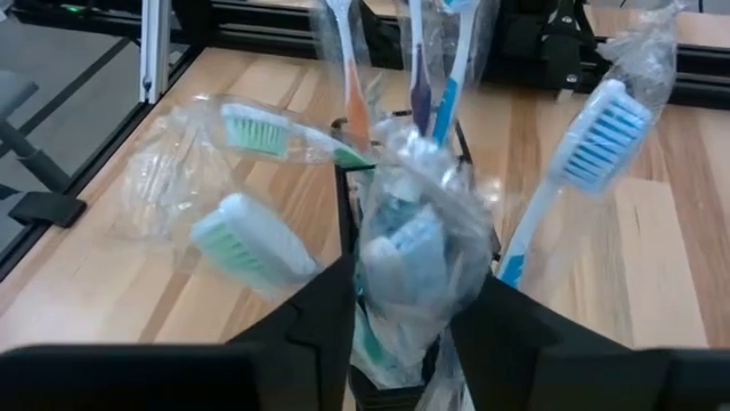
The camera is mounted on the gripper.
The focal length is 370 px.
Seen from the hand camera, aiming at the toothbrush @ (x=607, y=133) calls for a shift up.
Aligning the TCP with the toothbrush @ (x=607, y=133) requires a shift to the right.
